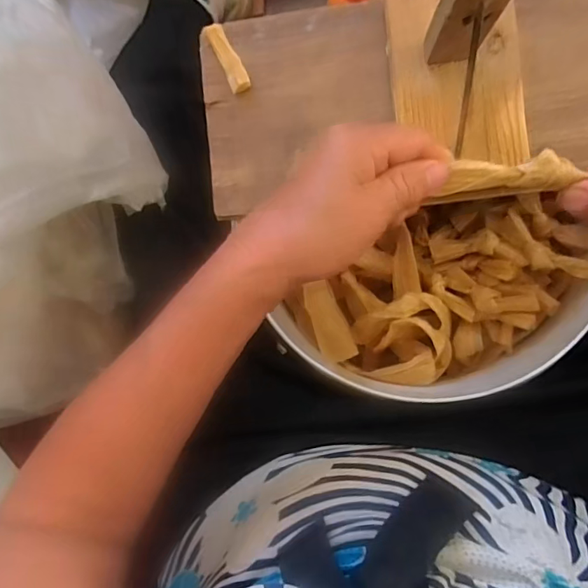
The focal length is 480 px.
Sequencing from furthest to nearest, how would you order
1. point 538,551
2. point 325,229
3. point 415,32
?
point 415,32 → point 538,551 → point 325,229

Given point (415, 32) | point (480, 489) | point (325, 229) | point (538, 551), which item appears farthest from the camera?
point (415, 32)

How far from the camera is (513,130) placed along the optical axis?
1.098 feet

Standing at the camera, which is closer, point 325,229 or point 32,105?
point 325,229

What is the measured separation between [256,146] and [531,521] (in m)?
0.312

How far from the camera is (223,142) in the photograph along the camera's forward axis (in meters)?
0.376

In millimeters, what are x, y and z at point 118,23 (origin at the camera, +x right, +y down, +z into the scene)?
(-193, -296, 524)

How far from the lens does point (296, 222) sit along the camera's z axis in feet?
0.766

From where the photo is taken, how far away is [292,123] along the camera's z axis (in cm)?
37.3

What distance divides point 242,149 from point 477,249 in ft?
0.713

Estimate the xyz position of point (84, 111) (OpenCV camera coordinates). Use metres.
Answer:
(-0.130, -0.114, 0.298)

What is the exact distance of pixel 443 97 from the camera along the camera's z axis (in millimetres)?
338

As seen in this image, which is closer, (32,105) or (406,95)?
(32,105)

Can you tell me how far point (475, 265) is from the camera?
1.375 feet

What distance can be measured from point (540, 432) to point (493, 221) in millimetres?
217

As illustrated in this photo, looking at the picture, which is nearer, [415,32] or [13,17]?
[13,17]

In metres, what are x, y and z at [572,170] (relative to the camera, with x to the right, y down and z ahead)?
(0.143, -0.063, 0.245)

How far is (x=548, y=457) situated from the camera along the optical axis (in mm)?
461

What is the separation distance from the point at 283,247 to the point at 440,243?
24.9 centimetres

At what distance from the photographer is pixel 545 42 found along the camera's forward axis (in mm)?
343

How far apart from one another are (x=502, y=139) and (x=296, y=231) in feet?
0.632

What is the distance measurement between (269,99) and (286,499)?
0.292 metres

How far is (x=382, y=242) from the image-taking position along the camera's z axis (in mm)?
426
